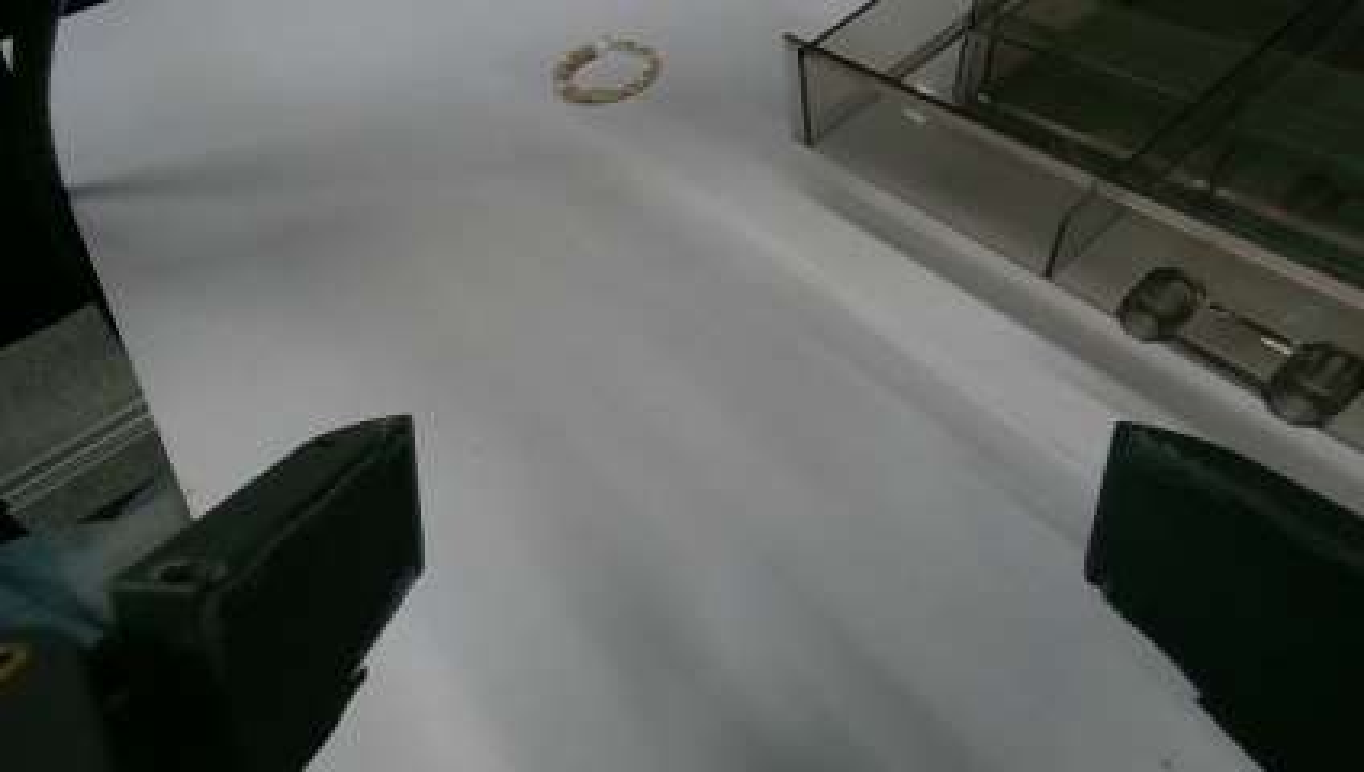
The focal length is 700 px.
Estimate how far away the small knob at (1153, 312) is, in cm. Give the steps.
Real size ~ 1.3 cm
Edge pixels: (1133, 333), (1189, 277)
Size in pixels = sqrt((1189 - 1133)**2 + (333 - 277)**2) = 79 px
Distance from the camera = focal length * real size / size in pixels = 700 * 1.3 / 79 = 11.5 cm
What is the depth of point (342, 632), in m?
0.072
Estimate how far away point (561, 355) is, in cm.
19.8
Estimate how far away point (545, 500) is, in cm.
17.0
